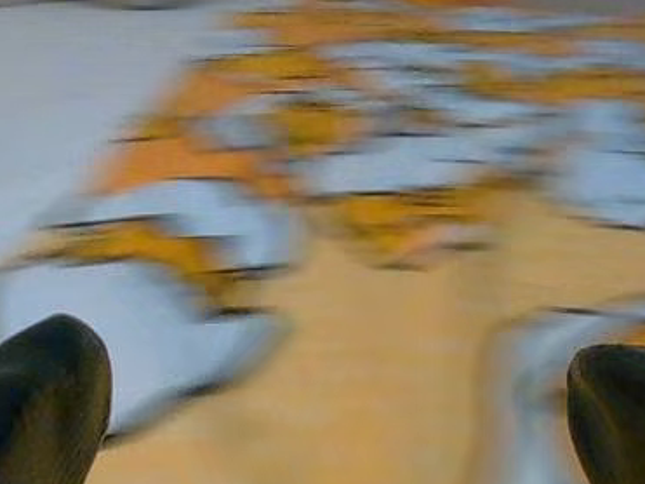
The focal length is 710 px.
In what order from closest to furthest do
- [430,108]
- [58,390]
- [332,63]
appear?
[58,390], [430,108], [332,63]

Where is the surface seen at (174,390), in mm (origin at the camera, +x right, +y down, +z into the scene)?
(-63, 63, 291)

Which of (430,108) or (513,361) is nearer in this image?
(513,361)

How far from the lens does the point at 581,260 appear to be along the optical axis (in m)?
0.386

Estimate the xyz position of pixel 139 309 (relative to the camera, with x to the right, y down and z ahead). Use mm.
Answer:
(-92, 33, 346)

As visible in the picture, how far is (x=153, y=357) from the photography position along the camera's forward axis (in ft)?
1.026

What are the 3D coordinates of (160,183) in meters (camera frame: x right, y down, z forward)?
(-0.108, -0.038, 0.468)

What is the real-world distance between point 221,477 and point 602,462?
6.95 inches

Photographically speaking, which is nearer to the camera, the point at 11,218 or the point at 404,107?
the point at 11,218

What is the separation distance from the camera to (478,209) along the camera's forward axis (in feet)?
1.443

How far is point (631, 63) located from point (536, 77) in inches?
5.49

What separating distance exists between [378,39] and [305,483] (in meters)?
0.729

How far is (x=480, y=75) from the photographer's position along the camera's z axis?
78.4 cm

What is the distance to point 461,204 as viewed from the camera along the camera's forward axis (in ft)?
1.456

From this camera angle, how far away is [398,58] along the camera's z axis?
82.8 cm

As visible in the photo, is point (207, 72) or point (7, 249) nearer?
point (7, 249)

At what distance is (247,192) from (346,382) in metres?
0.193

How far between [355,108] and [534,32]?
0.425 m

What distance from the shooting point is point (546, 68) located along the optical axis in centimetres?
81.9

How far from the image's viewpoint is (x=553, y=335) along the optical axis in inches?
12.62

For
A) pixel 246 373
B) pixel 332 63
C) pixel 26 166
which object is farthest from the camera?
pixel 332 63

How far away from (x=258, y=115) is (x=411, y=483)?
413mm

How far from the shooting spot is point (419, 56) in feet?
2.749
